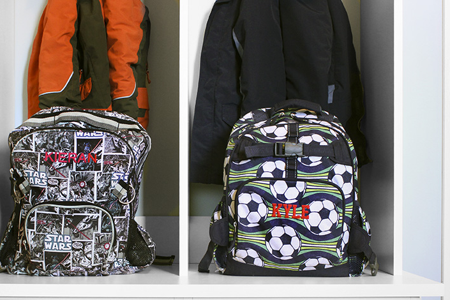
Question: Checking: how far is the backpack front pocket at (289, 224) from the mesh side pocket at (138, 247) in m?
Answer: 0.36 m

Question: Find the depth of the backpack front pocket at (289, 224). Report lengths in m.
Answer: 1.28 m

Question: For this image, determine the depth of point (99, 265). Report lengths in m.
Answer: 1.32 m

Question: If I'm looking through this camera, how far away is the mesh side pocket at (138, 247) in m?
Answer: 1.40 m

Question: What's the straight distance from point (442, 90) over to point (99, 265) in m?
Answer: 1.14 m

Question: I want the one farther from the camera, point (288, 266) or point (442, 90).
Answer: point (442, 90)

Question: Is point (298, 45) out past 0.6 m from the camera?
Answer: yes

